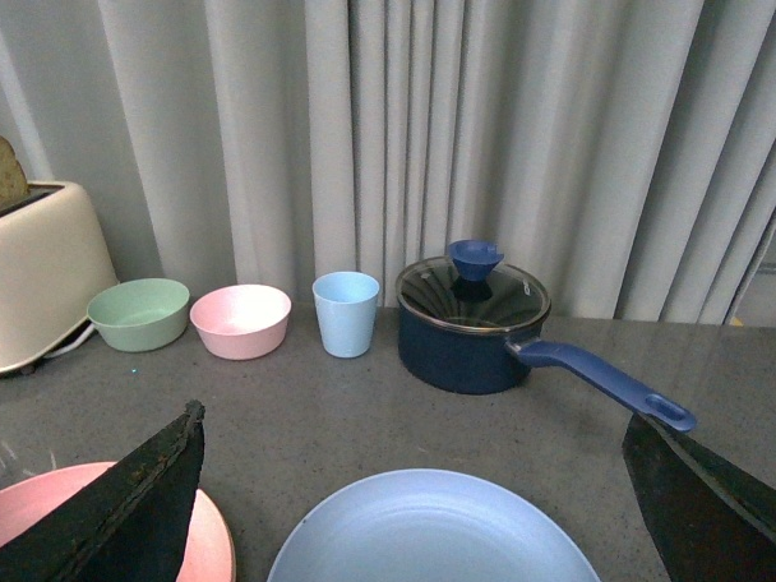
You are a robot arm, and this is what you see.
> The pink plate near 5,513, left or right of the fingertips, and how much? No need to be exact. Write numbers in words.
Two hundred seventy-nine millimetres to the left
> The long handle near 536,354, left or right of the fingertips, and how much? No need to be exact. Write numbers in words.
One hundred forty-nine millimetres to the right
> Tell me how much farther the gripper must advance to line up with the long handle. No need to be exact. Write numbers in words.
Three hundred seventeen millimetres
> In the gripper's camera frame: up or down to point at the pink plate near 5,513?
Down
